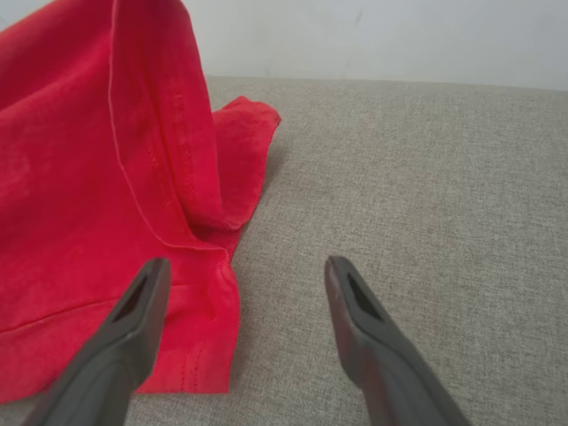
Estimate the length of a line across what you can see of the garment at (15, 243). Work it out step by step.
True size ≈ 14.2 cm
Edge pixels: (15, 25), (15, 398)
Size in the image = 398 - 25 = 373 px
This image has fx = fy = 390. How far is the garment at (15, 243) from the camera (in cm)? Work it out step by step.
Distance = focal length × true size / size in the image = 390 × 14.2 / 373 = 14.8 cm
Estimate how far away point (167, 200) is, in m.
0.169
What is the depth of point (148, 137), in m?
0.158
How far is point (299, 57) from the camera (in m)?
0.457
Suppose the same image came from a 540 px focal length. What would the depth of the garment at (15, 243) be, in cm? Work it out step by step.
Distance = focal length × true size / size in the image = 540 × 14.2 / 373 = 20.6 cm
